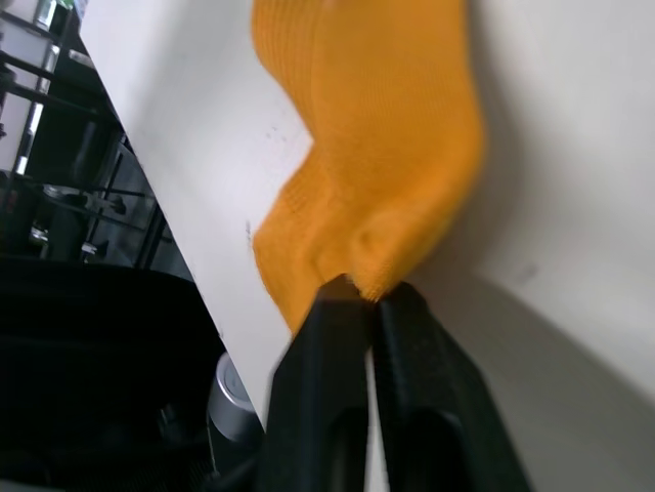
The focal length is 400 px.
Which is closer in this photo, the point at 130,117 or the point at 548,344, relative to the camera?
the point at 548,344

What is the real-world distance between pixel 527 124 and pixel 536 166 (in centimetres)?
1.0

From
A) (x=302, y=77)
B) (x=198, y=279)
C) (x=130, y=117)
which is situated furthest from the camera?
(x=130, y=117)

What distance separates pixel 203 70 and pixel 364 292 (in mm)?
195

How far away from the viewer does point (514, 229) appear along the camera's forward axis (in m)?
0.089

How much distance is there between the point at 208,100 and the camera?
21.5 centimetres

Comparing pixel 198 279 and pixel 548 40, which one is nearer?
pixel 548 40

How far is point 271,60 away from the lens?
5.68 inches

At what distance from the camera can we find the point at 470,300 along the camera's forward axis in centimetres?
9.1

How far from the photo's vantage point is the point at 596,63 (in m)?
0.084

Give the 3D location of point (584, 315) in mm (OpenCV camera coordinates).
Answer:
(51, 14, 79)

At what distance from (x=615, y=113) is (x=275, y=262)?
0.102 metres

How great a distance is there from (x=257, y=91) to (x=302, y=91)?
2.18 inches

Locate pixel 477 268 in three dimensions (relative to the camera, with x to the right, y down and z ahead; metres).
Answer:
(0.034, 0.005, 0.091)

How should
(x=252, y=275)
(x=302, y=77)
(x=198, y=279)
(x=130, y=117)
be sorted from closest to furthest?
(x=302, y=77) → (x=252, y=275) → (x=198, y=279) → (x=130, y=117)

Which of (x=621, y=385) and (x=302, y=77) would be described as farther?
(x=302, y=77)

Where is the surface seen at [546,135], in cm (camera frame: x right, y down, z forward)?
(4.8, -2.4, 8.8)

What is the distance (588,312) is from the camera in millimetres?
79

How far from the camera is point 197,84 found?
228 mm

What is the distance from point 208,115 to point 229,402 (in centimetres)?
22.7

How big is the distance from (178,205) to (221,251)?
0.193 feet

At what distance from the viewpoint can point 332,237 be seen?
11.3 centimetres

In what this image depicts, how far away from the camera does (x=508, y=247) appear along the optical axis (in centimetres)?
8.9
